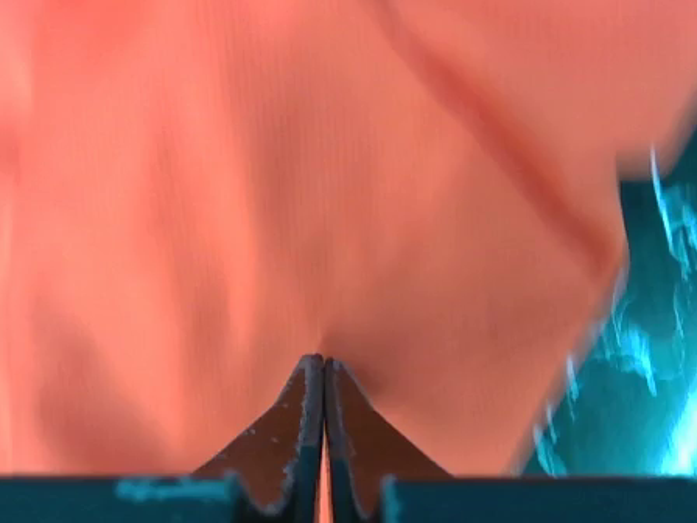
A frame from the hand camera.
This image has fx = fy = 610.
Quick one: fingertip distance to the orange fabric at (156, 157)? Give it in centimeters. Just the number.
6.4
